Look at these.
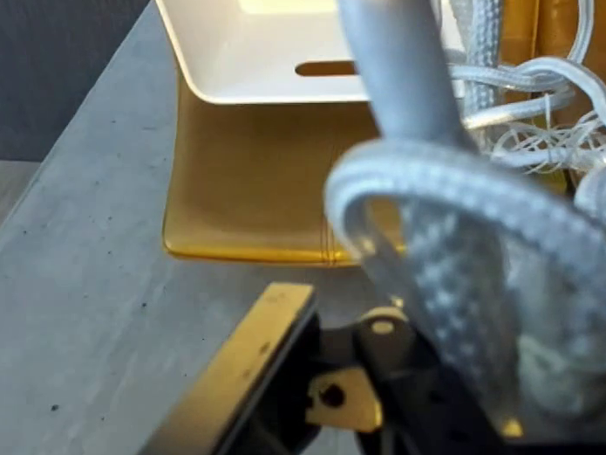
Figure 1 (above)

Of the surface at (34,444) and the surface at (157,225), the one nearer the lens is the surface at (34,444).
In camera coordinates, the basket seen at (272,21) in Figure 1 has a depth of 28 inches.
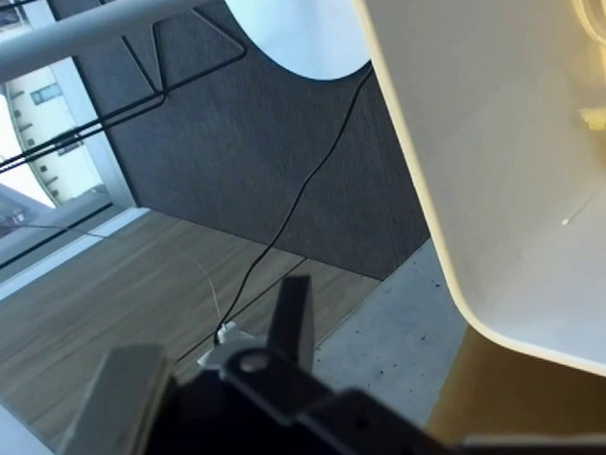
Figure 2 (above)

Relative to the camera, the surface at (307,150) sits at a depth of 68 inches.
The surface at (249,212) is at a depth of 83 inches.
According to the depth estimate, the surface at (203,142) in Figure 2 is 82 inches from the camera.
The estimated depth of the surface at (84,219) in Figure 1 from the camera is 35 inches.
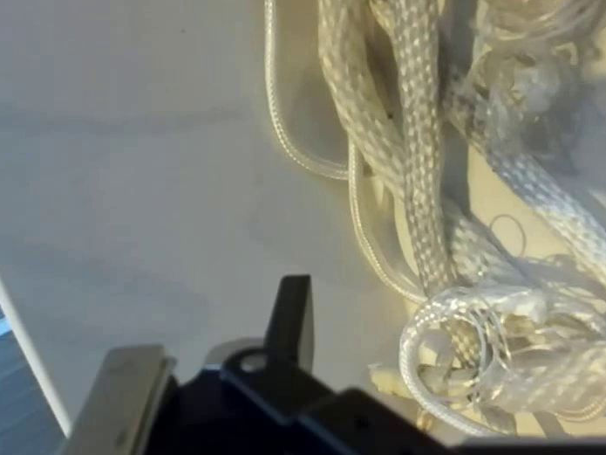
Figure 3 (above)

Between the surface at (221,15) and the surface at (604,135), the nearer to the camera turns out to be the surface at (604,135).
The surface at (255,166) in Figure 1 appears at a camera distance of 27 inches.
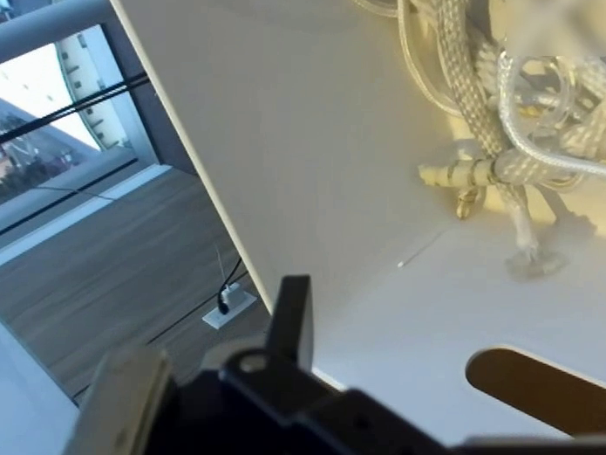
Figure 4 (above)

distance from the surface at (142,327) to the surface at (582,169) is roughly 70 inches
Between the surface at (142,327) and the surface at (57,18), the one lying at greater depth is the surface at (142,327).
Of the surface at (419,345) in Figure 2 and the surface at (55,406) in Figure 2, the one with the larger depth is the surface at (55,406) in Figure 2.
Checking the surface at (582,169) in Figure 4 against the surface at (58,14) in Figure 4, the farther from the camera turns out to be the surface at (58,14) in Figure 4.
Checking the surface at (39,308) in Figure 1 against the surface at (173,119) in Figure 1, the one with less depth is the surface at (39,308) in Figure 1.
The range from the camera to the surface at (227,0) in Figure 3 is 9 inches.
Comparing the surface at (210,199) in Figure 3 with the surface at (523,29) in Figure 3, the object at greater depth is the surface at (210,199) in Figure 3.
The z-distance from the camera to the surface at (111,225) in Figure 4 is 98 inches.
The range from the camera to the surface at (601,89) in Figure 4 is 11 inches.
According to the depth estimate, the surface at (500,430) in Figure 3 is 10 inches from the camera.
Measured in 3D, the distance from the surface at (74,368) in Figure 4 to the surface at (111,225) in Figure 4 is 29 inches.
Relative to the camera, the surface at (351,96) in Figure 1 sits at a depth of 24 inches.
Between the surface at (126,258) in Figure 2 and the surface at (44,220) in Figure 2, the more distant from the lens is the surface at (44,220) in Figure 2.
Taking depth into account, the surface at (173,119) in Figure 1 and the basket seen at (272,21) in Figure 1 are 14 inches apart.
